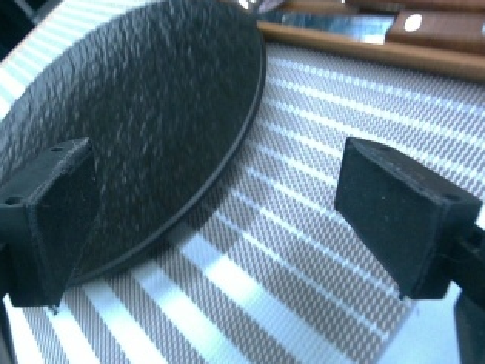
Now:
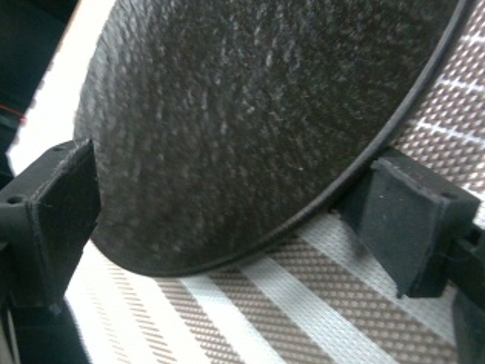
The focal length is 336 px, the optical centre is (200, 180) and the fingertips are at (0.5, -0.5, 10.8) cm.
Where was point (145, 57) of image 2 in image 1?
[61, 117]
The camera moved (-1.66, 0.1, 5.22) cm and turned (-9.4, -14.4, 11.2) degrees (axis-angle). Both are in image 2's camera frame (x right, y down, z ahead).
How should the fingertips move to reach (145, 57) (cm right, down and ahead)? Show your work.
In image 1: (61, 117)
Lens distortion: small
With the camera's turn undone = (61, 117) rotated by (9.4, 14.4, -11.2) degrees = (134, 84)
Parallax in y = 84 − 57 = 27 px
Pixels from centre = 84 − 180 = -96 px
Depth = (focal length × move down − pixels from centre × move ahead) ÷ parallax = (336 × 0.1 − (-96) × 5.22) ÷ 27 = (33.6 − (-501.12)) ÷ 27 = 534.72 ÷ 27 = 19.8 cm
Right of the camera = (x − centre x) × depth ÷ focal length = (145 − 200) × 19.8 ÷ 336 = -3.2 cm
Down from the camera = (y − centre y) × depth ÷ focal length = (57 − 180) × 19.8 ÷ 336 = -7.2 cm
From the fingertips = (right, down, depth) − fingertips = (-3.2, -7.2, 19.8) − (0.5, -0.5, 10.8) = (-3.7, -6.7, 9.0) cm
Between the fingers? no
